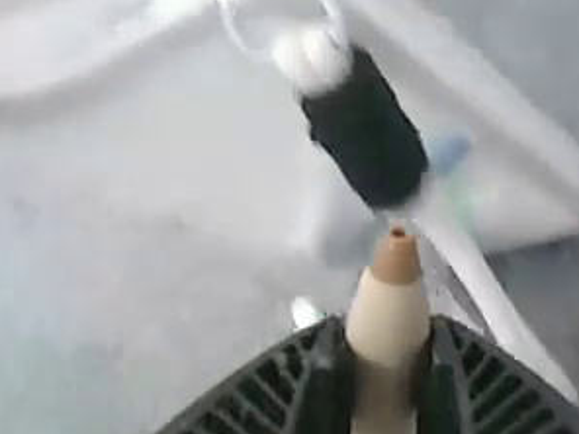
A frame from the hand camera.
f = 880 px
[request] Quick check: how far is pixel (96, 362) from the pencil at pixel (386, 292)? Tell me briefly.
[reply] Just about 34 centimetres.
[request] what depth is the pencil at pixel (386, 292) at
Answer in a sentence.
[reply] The camera is 12 centimetres from the pencil at pixel (386, 292).
[request] I need to know which is nearer the camera, pixel (253, 280) or pixel (280, 370). Answer in a sentence.
[reply] That's pixel (280, 370).
[request] Depth reading at pixel (300, 303)? Tell me briefly.
[reply] Roughly 38 centimetres from the viewpoint.
